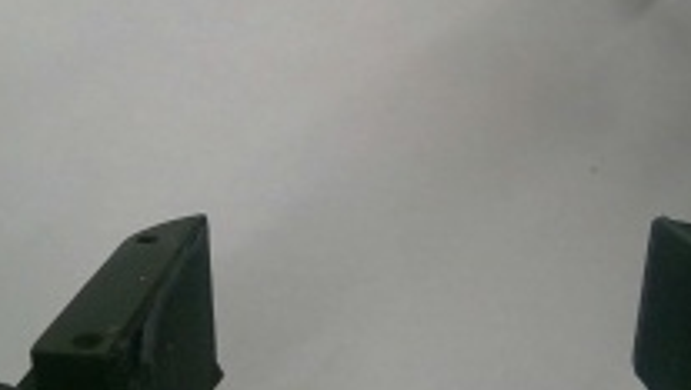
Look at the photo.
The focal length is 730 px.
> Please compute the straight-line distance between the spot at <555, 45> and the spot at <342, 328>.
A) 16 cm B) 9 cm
A
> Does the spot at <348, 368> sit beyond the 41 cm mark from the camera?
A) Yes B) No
B
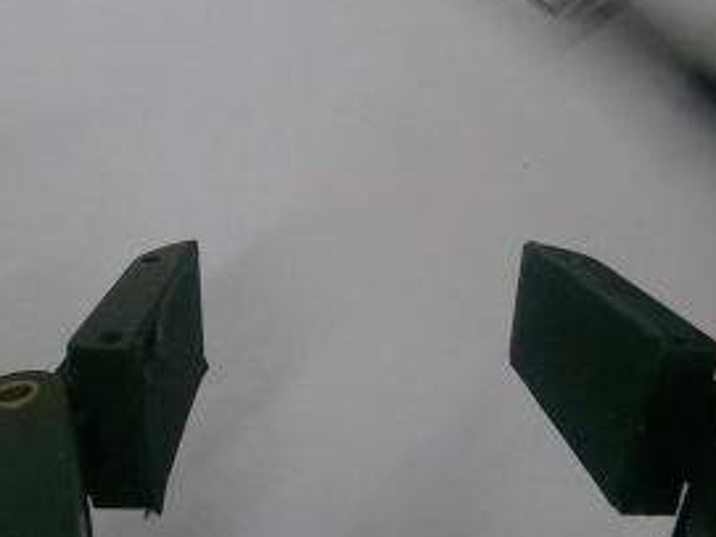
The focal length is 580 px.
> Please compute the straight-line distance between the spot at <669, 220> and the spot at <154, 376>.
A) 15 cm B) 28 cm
B
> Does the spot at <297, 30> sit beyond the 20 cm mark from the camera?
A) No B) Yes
B
